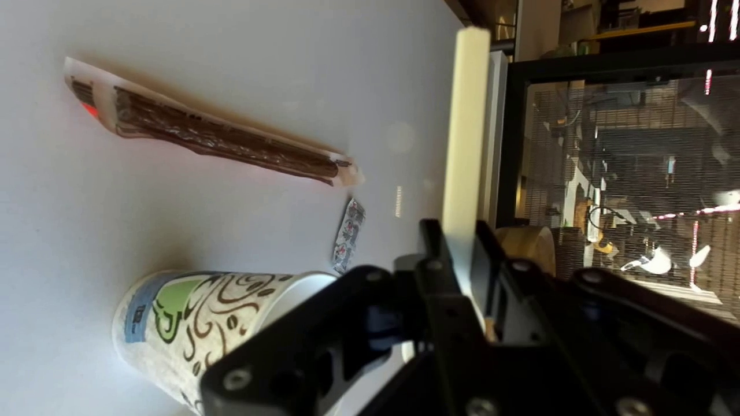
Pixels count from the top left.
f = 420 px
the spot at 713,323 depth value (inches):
4.0
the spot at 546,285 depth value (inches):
4.6
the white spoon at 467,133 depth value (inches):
5.8
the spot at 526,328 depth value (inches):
4.2
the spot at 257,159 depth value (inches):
11.6
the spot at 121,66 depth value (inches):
8.9
